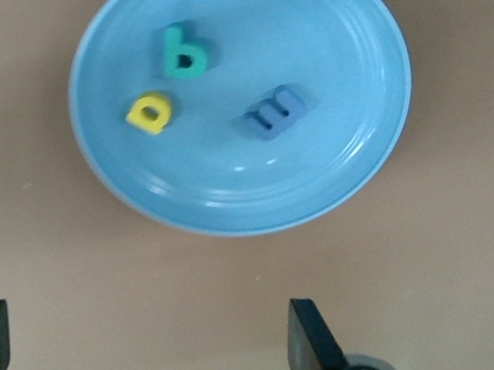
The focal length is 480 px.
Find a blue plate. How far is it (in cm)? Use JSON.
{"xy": [347, 27], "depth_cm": 26.2}
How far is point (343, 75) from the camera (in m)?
0.28
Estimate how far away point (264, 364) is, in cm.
45.7
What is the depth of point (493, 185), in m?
0.33
